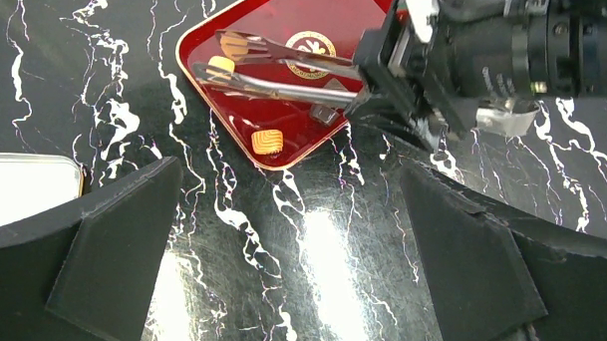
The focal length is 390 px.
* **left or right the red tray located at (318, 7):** right
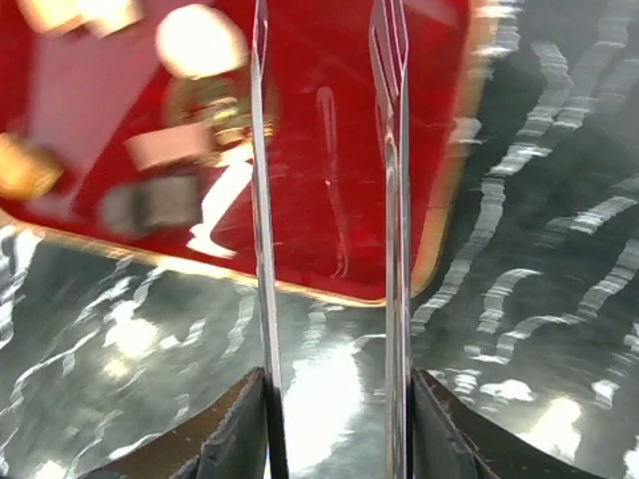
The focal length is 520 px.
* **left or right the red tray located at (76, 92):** left
